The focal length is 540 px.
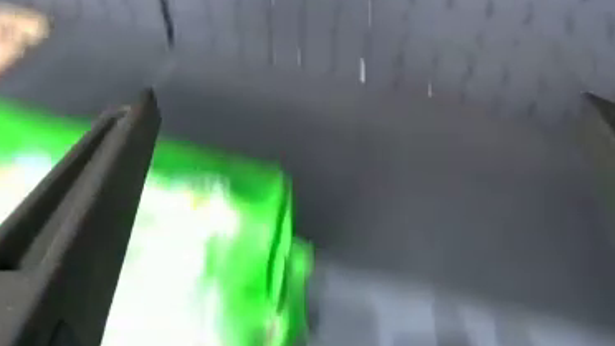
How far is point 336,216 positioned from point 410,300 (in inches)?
2.79

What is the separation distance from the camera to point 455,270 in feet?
1.063

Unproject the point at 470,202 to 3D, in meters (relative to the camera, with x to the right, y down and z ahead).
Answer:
(0.107, 0.019, 0.356)

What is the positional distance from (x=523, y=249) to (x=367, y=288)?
3.98 inches

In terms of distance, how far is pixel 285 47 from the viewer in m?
0.442

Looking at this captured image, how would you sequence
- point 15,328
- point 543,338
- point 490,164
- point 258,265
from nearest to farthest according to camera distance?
point 15,328 < point 258,265 < point 543,338 < point 490,164

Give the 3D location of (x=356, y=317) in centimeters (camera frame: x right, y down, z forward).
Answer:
(2.7, 7.9, 30.6)

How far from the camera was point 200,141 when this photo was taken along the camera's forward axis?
0.394 metres

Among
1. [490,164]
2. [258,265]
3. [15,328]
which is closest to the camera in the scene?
[15,328]

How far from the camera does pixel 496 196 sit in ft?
1.179

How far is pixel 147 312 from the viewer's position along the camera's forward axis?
22.8cm

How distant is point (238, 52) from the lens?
1.514 feet

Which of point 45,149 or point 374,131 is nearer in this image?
point 45,149

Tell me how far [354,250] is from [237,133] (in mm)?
128

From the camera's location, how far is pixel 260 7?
0.426 m

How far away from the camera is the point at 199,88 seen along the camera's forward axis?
1.410 ft

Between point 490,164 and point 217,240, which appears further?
point 490,164

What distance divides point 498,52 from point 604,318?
188 mm

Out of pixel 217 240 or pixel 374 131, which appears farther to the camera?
pixel 374 131

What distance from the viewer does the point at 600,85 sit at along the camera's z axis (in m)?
0.373

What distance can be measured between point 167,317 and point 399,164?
20.4 centimetres

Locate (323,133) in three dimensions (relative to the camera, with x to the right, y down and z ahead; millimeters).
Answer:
(11, -29, 397)

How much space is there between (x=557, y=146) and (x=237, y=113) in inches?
9.38
